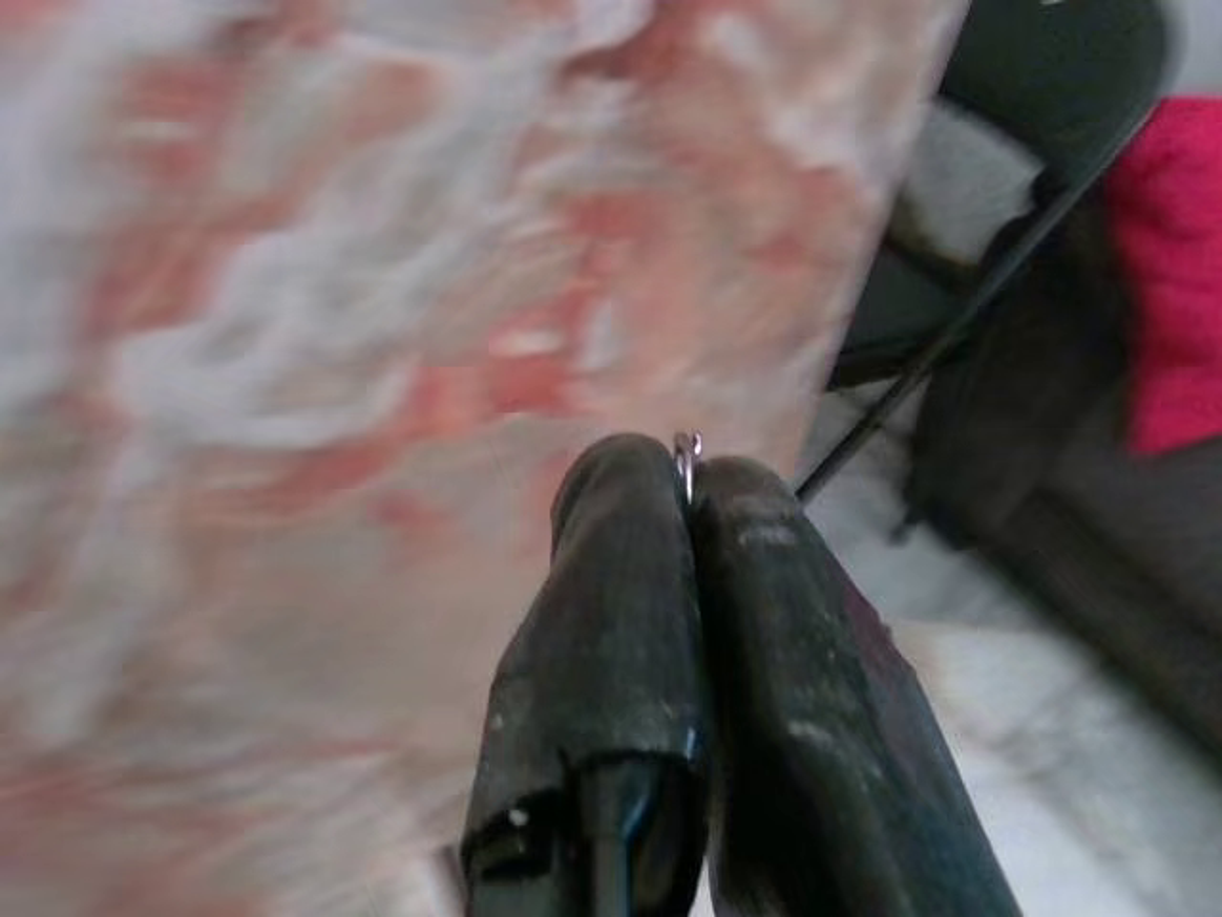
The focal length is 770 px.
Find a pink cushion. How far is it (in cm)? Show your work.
Location: (1165, 186)
Endpoints: (1164, 102), (1164, 449)
Apparent size = 449 - 102 = 347 px
True size ≈ 35.6 cm
Depth = focal length * true size / apparent size = 770 * 35.6 / 347 = 79.0 cm
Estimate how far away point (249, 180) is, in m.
0.19
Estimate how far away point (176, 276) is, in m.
0.19
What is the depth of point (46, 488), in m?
0.21
